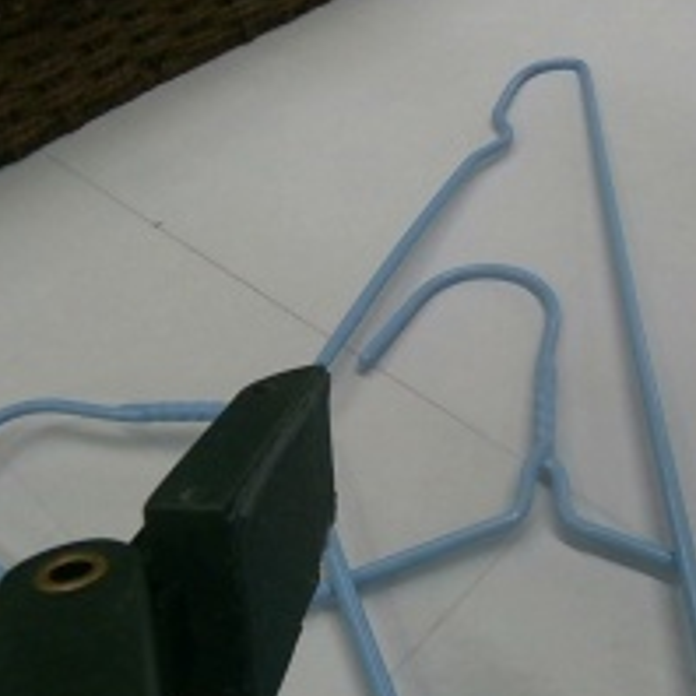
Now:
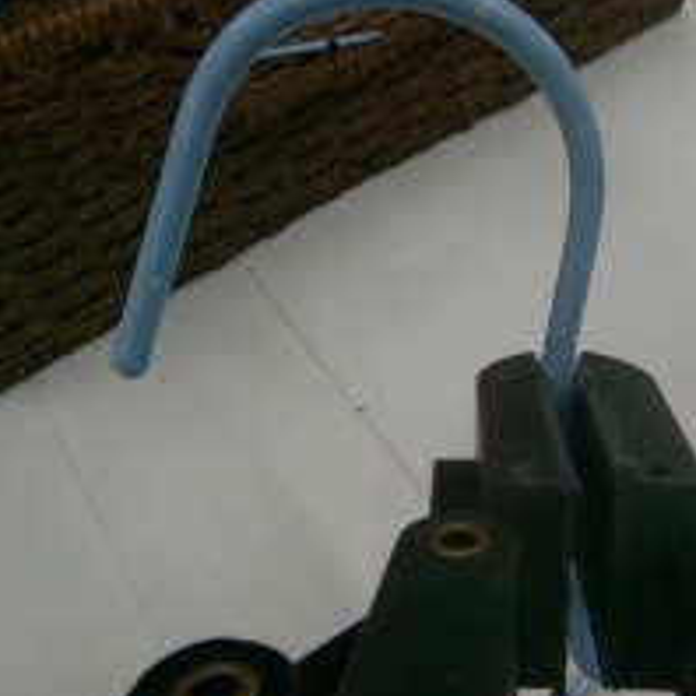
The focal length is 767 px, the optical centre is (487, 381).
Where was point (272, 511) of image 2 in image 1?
[75, 307]
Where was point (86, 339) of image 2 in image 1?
out of view
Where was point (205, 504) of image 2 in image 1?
[7, 315]
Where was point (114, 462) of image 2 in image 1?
out of view
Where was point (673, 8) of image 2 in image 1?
out of view
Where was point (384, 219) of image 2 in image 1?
[177, 105]
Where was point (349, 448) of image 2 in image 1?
[149, 252]
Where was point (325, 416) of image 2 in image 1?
[125, 236]
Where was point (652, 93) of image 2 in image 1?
out of view
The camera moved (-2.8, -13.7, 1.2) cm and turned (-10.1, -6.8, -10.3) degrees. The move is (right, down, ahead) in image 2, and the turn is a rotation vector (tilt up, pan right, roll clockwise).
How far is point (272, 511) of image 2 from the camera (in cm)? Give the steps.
In image 1: (75, 307)
Lens distortion: small
Without the rotation = (75, 307) rotated by (10.1, 6.8, 10.3) degrees = (203, 110)
Parallax in y = 110 − 511 = -401 px
Pixels from centre = 110 − 381 = -271 px
Depth = (focal length × move down − pixels from centre × move ahead) ÷ parallax = (767 × (-13.7) − (-271) × 1.2) ÷ (-401) = (-10507.9 − (-325.2)) ÷ (-401) = -10182.7 ÷ (-401) = 25.4 cm
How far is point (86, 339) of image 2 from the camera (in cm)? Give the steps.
In image 1: out of view, so can't triangulate
Depth by eye ≈ 29.1 cm
